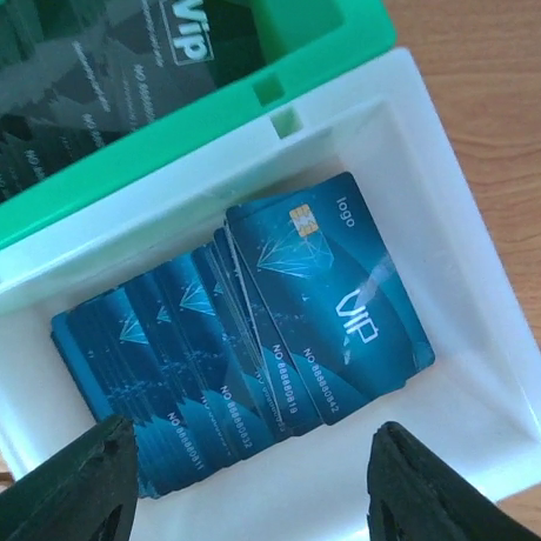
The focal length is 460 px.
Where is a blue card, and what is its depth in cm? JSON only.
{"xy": [313, 252], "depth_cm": 17.3}
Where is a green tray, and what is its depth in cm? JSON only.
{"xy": [336, 34], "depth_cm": 11.4}
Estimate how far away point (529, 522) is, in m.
0.204
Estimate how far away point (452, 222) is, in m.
0.118
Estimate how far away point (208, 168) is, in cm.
11.7
